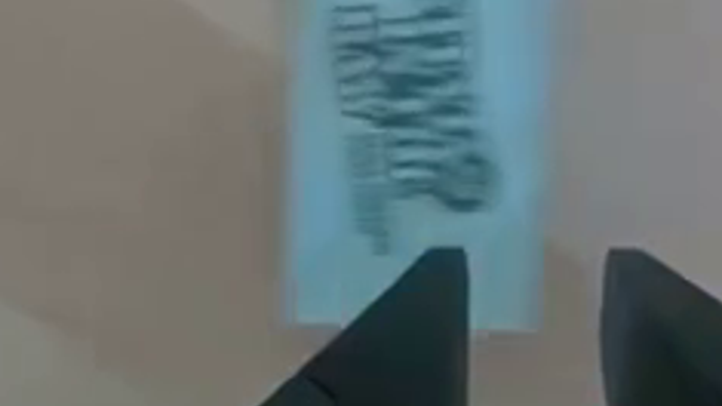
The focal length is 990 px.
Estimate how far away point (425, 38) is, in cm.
13.8
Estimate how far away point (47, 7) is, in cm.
13.7
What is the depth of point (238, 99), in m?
0.137
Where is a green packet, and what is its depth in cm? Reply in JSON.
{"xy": [416, 96], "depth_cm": 13.8}
